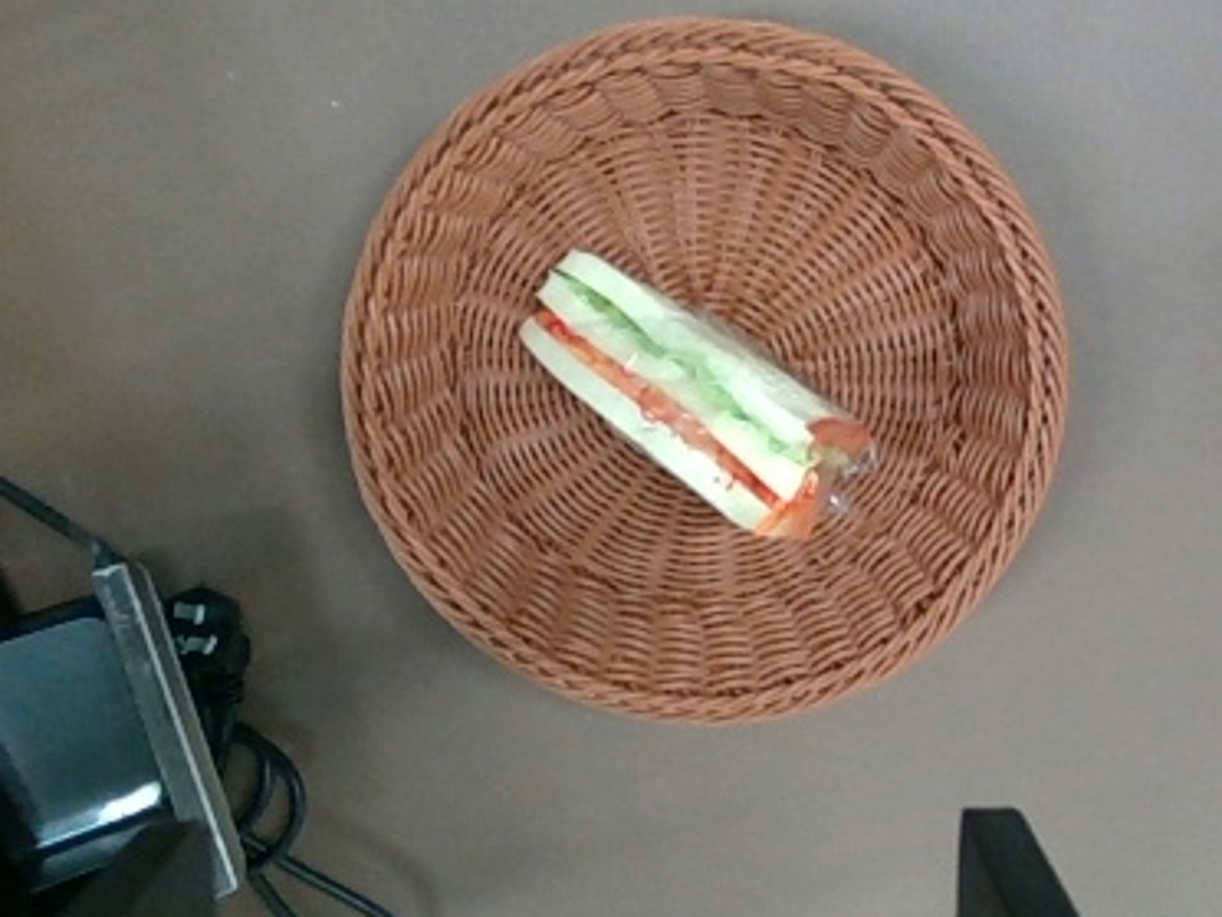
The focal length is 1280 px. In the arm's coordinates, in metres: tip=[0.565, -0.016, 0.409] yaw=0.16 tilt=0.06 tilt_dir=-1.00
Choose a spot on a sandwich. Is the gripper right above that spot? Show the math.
Sandwich: at (694, 399)
Going straight down, the gripper lands at: (701, 354)
Offset right in the image ≈ -0.003 m
Offset up in the image ≈ -0.016 m
Image right, in the arm's axes = (cos(yaw), sin(yaw)) = (cos(0.16), sin(0.16)) = (0.987, 0.159)
Image up, in the arm's axes = (-sin(yaw), cos(yaw)) = (-0.159, 0.987)
Move = offset right × image right + offset up × image up = -0.003 × (0.987, 0.159) + (-0.016) × (-0.159, 0.987) = (0.000, -0.016) m
Target = tip + move = (0.565, -0.016) + (0.000, -0.016) = (0.565, -0.032) m
Distance to move = √(0.000² + (-0.016)²) = 0.016 m
Lined up (within 0.02 m)? 0.016 < 0.02, so yes
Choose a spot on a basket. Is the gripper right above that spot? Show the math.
Basket: at (461, 524)
Going straight down, the gripper lands at: (701, 354)
Offset right in the image ≈ -0.105 m
Offset up in the image ≈ -0.082 m
Image right, in the arm's axes = (cos(yaw), sin(yaw)) = (cos(0.16), sin(0.16)) = (0.987, 0.159)
Image up, in the arm's axes = (-sin(yaw), cos(yaw)) = (-0.159, 0.987)
Move = offset right × image right + offset up × image up = -0.105 × (0.987, 0.159) + (-0.082) × (-0.159, 0.987) = (-0.091, -0.098) m
Target = tip + move = (0.565, -0.016) + (-0.091, -0.098) = (0.474, -0.114) m
Distance to move = √((-0.091)² + (-0.098)²) = 0.134 m
Lined up (within 0.02 m)? 0.134 ≥ 0.02, so no
